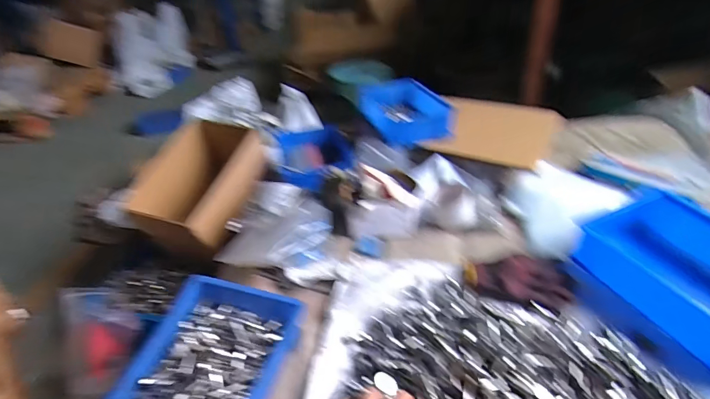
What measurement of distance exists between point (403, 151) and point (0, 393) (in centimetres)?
94.2

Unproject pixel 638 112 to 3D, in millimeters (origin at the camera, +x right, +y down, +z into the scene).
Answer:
(895, -276, 1256)

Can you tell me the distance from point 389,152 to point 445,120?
16.7 cm

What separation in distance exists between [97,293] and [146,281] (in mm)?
160

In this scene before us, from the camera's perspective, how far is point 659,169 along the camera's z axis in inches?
39.34

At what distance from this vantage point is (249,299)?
61.1 centimetres

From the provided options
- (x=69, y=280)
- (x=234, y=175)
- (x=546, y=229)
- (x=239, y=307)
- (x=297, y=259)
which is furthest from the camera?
(x=69, y=280)

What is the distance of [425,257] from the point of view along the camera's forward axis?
793mm

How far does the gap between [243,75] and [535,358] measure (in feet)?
8.38

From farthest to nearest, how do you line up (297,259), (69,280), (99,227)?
(99,227)
(69,280)
(297,259)

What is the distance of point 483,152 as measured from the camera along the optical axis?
96.0 centimetres

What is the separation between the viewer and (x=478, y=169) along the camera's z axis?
95.6 centimetres

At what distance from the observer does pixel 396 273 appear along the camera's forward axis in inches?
27.56

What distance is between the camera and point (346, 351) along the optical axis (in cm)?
60.6

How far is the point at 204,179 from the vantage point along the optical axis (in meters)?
1.12

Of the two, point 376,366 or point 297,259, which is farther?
point 297,259

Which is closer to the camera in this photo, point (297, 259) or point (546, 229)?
point (297, 259)

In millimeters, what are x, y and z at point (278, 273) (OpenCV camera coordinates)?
(-138, 135, 719)

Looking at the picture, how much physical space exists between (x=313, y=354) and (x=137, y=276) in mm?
708

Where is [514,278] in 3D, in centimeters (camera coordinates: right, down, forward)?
(26.0, 12.9, 64.8)

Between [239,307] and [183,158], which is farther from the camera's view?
[183,158]

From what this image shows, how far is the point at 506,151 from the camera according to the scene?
0.93 m

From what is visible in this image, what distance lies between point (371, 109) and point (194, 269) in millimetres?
669
